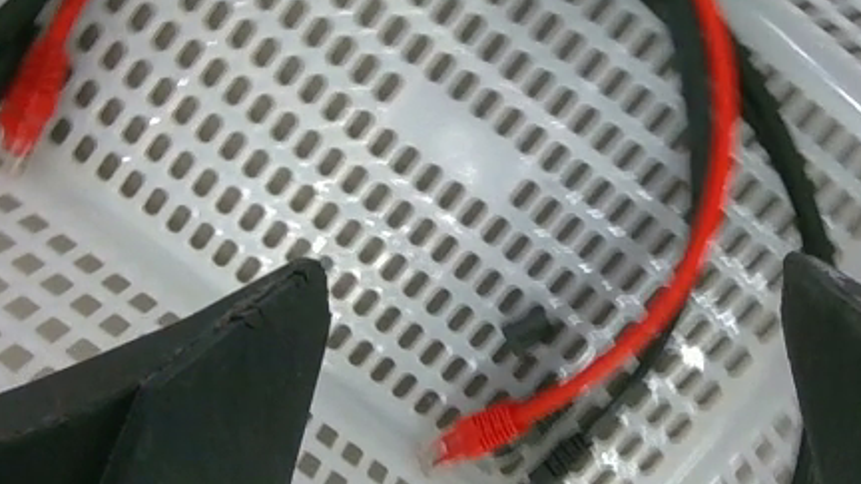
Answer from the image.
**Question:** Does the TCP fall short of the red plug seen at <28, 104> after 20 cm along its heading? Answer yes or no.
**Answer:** No.

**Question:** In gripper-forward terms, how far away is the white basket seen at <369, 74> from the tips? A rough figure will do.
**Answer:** About 11 cm.

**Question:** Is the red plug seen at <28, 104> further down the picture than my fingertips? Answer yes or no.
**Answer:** No.

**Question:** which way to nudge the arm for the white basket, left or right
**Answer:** Easy: left.

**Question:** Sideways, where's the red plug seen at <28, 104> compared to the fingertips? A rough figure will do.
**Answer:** Looks like 16 cm left.

